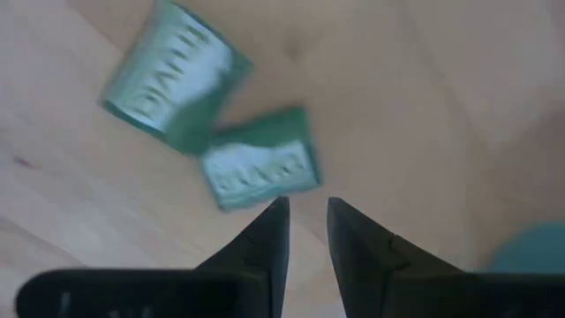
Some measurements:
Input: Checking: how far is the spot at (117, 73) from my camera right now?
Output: It's about 111 mm away.
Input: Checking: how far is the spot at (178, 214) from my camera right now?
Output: It's about 140 mm away.
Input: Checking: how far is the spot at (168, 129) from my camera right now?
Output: It's about 119 mm away.
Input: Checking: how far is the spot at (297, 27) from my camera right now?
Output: It's about 111 mm away.
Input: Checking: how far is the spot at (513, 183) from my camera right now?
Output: It's about 154 mm away.
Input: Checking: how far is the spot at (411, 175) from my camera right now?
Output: It's about 145 mm away.
